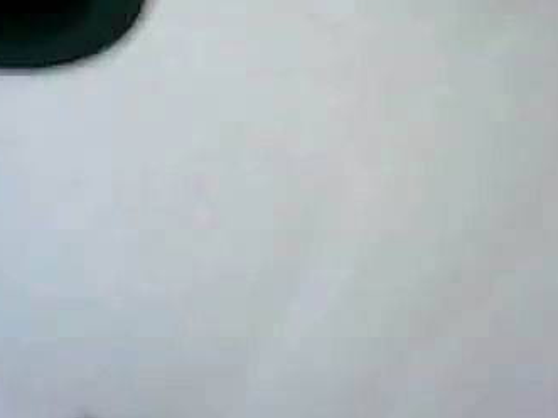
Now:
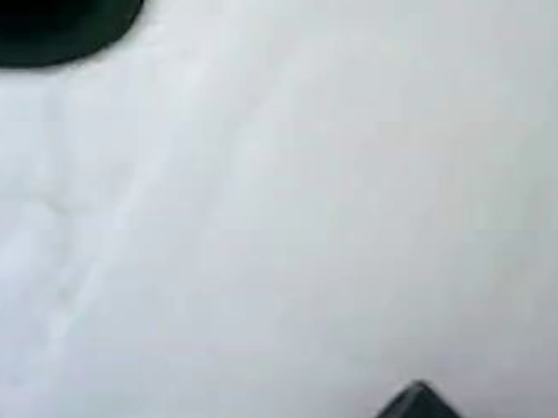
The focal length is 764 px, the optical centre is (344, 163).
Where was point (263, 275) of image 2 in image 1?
[378, 271]
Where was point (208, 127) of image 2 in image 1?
[352, 92]
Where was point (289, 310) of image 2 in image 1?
[398, 314]
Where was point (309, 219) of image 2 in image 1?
[445, 222]
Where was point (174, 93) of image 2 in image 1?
[320, 43]
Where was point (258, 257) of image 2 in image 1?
[377, 251]
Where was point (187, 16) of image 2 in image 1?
out of view
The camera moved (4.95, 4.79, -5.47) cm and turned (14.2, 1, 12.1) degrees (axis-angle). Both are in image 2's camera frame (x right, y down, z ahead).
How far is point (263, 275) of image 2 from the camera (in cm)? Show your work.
Match in image 1: (378, 271)
Lens distortion: small
With the camera's turn undone = (378, 271) rotated by (-14.2, -1, -12.1) degrees = (411, 465)
Parallax in y = 465 - 275 = 190 px
Pixels from centre = 465 - 163 = 302 px
Depth = (focal length × move down - pixels from centre × move ahead) / parallax = (764 × 4.79 - 302 × (-5.47)) / 190 = (3659.56 - (-1651.94)) / 190 = 5311.5 / 190 = 28.0 cm
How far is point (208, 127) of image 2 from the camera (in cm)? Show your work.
Match in image 1: (352, 92)
Lens distortion: small
With the camera's turn undone = (352, 92) rotated by (-14.2, -1, -12.1) degrees = (344, 282)
Parallax in y = 282 - 127 = 155 px
Pixels from centre = 282 - 163 = 119 px
Depth = (focal length × move down - pixels from centre × move ahead) / parallax = (764 × 4.79 - 119 × (-5.47)) / 155 = (3659.56 - (-650.93)) / 155 = 4310.49 / 155 = 27.8 cm
